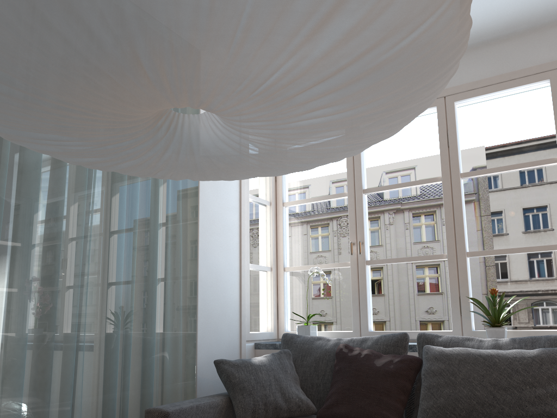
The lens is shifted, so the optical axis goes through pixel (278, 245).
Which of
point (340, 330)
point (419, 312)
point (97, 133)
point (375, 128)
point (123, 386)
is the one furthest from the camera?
point (340, 330)

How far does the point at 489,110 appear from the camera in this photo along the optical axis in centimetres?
2619

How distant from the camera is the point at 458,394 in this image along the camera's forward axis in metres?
2.23

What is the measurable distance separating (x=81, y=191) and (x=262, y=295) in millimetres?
37350

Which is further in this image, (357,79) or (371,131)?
(371,131)

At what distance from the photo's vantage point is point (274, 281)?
12.5 ft

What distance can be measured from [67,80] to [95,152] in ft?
1.39

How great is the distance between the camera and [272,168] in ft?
5.26

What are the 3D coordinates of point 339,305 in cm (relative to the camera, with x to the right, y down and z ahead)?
(812, 801, 6380)

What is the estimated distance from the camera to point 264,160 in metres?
1.51

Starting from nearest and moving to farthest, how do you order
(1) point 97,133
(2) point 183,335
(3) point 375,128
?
1. (1) point 97,133
2. (3) point 375,128
3. (2) point 183,335

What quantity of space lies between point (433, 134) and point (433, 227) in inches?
1268

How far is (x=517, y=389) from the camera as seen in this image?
2125 mm

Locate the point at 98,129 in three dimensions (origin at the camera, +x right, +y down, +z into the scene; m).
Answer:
(-0.47, -0.30, 1.26)

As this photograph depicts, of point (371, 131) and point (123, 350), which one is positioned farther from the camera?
point (123, 350)

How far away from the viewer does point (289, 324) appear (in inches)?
1606

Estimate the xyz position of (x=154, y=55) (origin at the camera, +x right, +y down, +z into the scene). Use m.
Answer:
(-0.24, -0.36, 0.93)

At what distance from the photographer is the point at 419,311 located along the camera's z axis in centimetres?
5838

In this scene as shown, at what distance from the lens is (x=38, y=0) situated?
0.82 m

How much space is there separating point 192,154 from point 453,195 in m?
2.24

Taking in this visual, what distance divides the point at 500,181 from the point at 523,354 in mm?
58710

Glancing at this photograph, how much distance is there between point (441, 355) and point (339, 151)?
1378 mm
